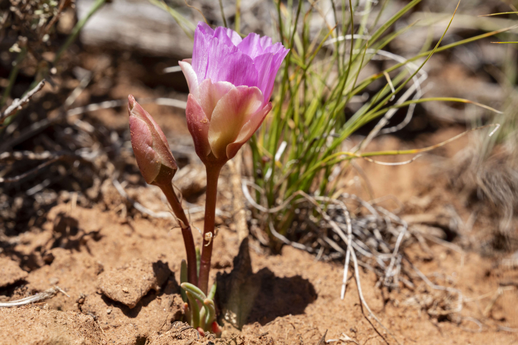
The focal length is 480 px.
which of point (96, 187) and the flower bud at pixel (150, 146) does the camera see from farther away point (96, 187)
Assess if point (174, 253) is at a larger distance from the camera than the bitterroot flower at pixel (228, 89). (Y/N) Y
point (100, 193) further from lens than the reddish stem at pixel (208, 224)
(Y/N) Y
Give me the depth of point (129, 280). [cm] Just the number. 11.4
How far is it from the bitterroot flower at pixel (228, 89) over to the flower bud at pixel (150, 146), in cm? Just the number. 2.0
